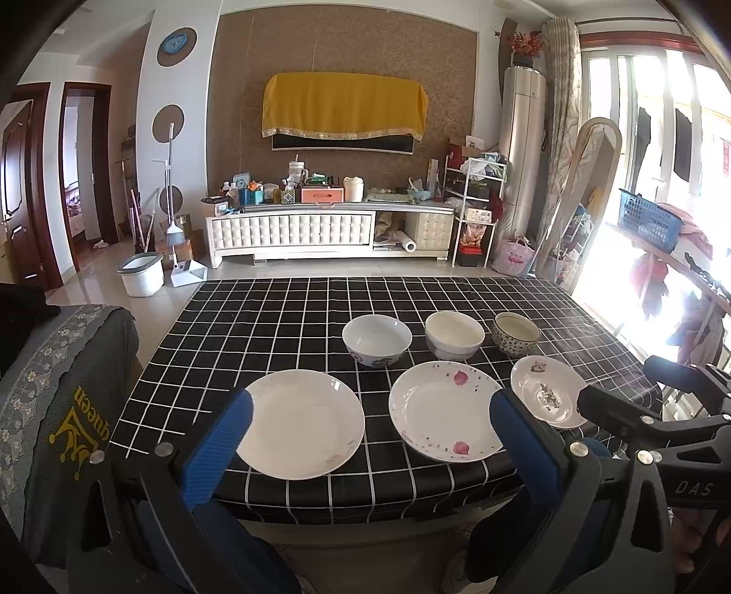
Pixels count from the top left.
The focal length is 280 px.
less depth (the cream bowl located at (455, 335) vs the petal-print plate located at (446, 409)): petal-print plate
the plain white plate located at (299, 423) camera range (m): 0.34
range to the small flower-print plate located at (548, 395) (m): 0.39
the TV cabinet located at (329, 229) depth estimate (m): 1.71
